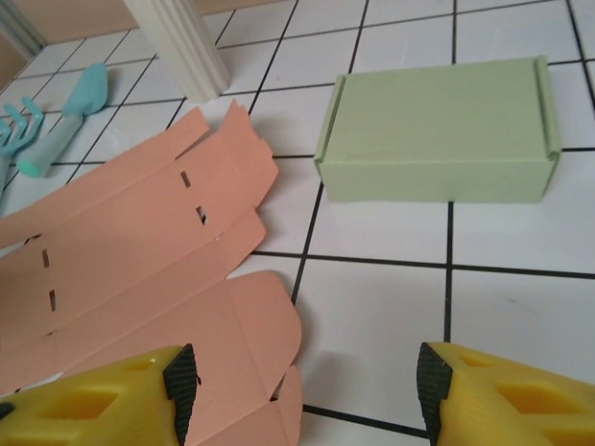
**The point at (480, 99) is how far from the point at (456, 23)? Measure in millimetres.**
175 millimeters

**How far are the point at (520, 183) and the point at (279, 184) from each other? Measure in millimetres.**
181 millimeters

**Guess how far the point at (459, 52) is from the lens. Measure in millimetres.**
361 millimeters

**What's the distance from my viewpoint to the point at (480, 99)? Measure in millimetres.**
264 millimeters

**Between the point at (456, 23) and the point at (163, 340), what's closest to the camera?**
the point at (163, 340)

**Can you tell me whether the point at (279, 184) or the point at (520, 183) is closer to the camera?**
the point at (520, 183)

